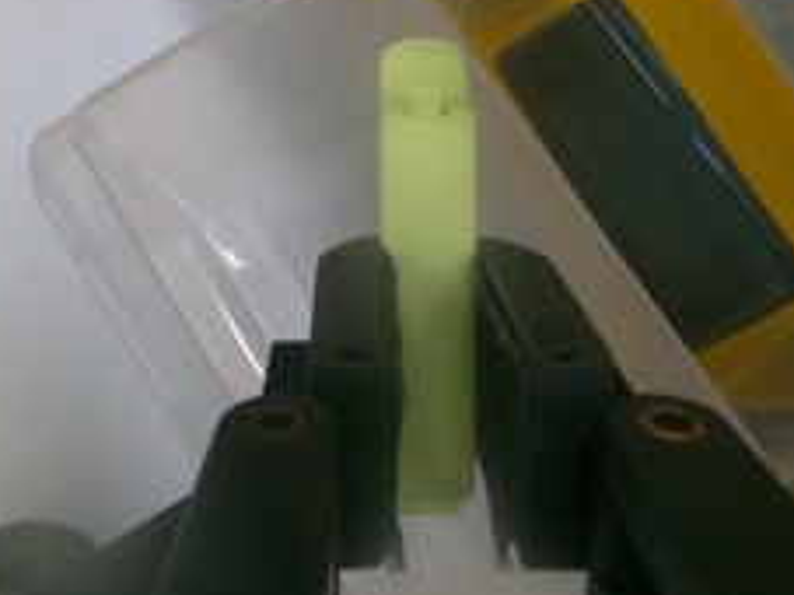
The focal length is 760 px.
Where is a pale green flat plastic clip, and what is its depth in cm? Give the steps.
Position in the image: (428, 271)
Edges: (428, 40), (428, 512)
Apparent span = 512 - 40 = 472 px
True span ~ 5.6 cm
Depth = focal length * true span / apparent span = 760 * 5.6 / 472 = 9.0 cm
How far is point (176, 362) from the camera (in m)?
0.23
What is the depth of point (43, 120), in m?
0.24
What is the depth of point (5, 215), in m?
0.24
